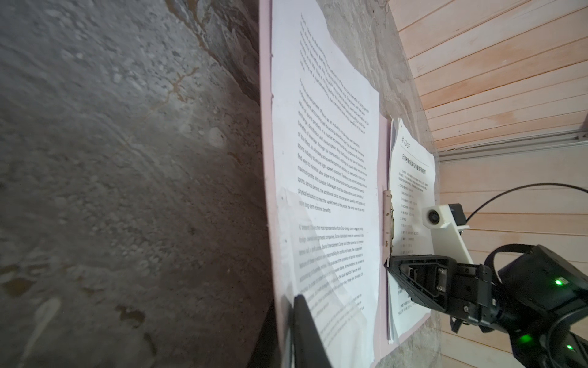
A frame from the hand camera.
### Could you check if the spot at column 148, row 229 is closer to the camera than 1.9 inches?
no

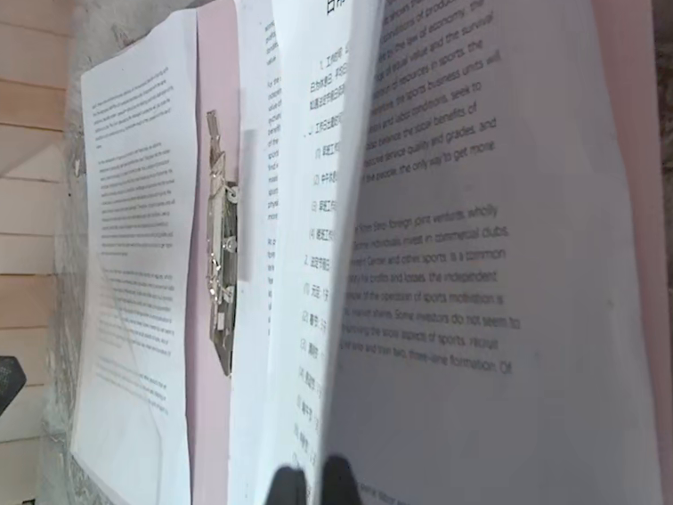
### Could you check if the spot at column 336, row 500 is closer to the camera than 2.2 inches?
no

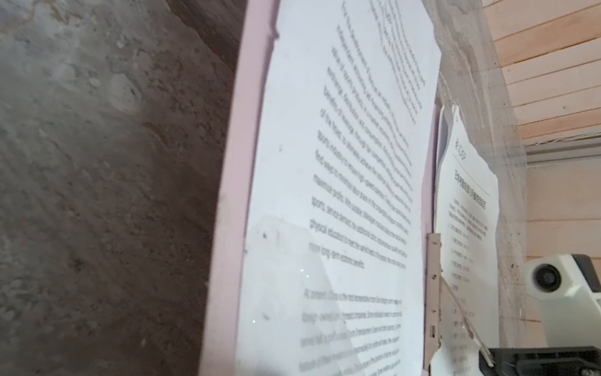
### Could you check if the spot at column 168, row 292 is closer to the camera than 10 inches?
yes

